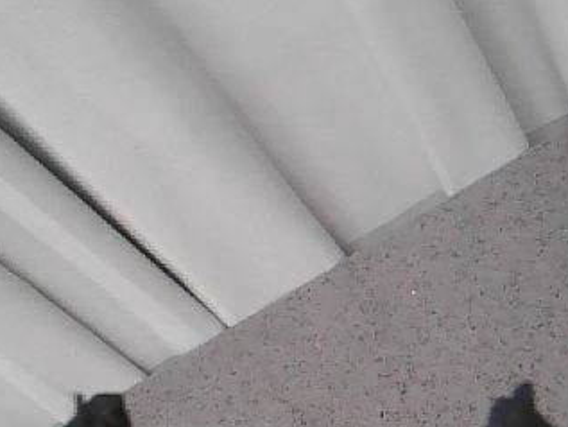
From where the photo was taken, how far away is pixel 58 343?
628mm

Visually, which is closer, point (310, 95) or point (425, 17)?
point (425, 17)

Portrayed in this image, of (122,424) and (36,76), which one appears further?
(36,76)

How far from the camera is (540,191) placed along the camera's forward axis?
0.615 metres

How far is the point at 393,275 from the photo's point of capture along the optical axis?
62.9cm

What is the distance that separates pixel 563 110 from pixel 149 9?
30.9cm

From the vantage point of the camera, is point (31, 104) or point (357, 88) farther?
point (357, 88)

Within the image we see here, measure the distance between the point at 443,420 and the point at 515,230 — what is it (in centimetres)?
14.5

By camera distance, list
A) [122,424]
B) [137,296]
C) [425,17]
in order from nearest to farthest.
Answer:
[122,424] → [425,17] → [137,296]

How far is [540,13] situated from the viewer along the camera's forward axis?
56.6 cm

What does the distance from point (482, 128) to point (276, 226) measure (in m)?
0.158

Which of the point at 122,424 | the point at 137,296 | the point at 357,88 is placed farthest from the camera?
the point at 137,296

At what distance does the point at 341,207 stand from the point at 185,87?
0.178 meters

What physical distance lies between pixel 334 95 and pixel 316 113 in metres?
0.021

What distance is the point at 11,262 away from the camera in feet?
1.936

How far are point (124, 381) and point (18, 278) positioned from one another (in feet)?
0.415

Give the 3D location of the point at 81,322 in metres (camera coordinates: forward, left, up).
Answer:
(0.638, 0.145, -0.078)

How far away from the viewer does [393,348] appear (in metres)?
0.591

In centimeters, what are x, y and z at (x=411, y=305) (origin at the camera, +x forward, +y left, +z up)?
(60.5, -8.8, -6.3)

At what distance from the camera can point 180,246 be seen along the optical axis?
598 mm

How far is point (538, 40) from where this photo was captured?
1.931 feet

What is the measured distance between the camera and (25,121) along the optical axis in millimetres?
511

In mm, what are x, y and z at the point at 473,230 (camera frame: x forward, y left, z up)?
(622, -135, -12)
